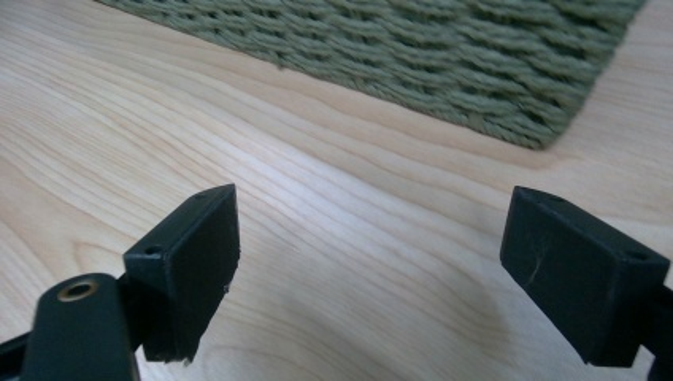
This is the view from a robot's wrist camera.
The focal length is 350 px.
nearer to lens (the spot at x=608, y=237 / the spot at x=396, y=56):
The spot at x=608, y=237
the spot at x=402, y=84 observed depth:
14.8 cm
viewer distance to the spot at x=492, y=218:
12.3 cm
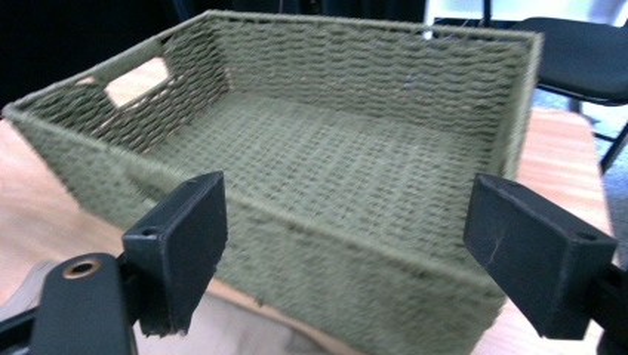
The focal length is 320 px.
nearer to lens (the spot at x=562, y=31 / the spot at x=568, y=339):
The spot at x=568, y=339
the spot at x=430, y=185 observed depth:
31.2 cm
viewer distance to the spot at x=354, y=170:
33.8 cm
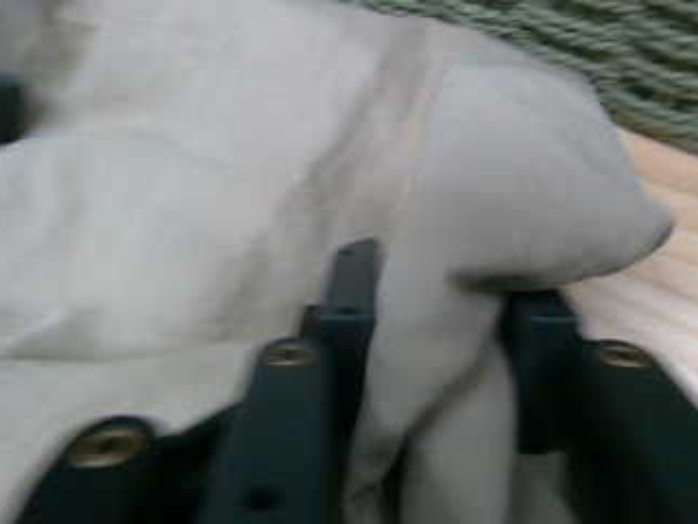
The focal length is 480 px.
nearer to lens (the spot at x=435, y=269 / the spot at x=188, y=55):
The spot at x=435, y=269
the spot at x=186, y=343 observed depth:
9.0 cm
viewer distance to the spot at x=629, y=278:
11.0 cm
